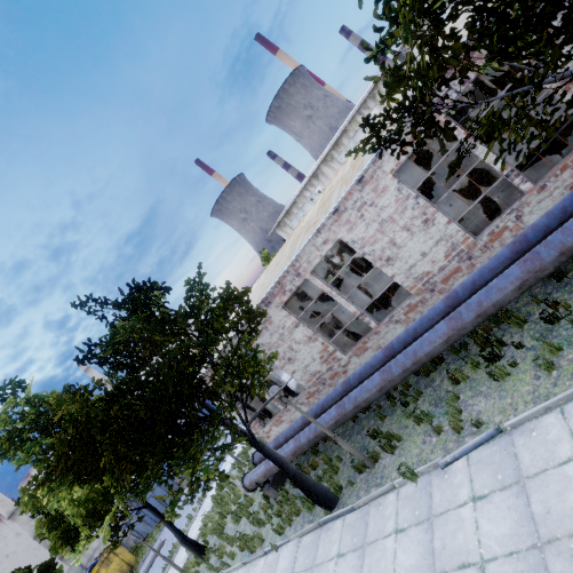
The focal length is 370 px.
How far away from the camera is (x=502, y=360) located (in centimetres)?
842

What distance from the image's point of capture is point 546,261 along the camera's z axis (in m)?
7.46

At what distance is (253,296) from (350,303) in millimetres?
5761

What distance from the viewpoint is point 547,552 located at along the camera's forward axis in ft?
17.2

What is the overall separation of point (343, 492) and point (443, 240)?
783cm

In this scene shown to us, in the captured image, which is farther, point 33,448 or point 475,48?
point 33,448

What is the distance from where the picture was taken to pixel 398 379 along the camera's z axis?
989 cm

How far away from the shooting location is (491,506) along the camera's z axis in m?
6.39

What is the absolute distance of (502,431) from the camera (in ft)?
23.5

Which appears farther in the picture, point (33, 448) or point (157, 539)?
point (157, 539)

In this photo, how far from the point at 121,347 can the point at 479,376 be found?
30.3ft

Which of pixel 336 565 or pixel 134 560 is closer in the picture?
pixel 336 565

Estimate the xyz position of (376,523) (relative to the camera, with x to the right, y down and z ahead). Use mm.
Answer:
(2031, 5331, 8533)

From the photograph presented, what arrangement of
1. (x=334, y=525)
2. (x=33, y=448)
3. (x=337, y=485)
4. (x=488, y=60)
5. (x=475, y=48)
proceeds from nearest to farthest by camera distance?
(x=488, y=60) < (x=475, y=48) < (x=334, y=525) < (x=337, y=485) < (x=33, y=448)

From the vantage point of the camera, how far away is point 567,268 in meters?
8.54

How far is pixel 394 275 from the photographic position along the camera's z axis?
39.8 ft

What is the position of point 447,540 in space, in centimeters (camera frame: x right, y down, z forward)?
(283, 445, 669)

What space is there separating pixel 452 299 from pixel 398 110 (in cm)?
547

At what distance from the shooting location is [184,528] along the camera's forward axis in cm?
2223

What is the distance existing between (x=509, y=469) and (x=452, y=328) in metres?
3.11

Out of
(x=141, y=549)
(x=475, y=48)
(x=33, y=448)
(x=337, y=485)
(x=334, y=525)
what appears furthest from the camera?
(x=141, y=549)

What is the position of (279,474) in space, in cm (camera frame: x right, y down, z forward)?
(-29, 726, 1451)

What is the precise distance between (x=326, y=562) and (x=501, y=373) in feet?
20.2
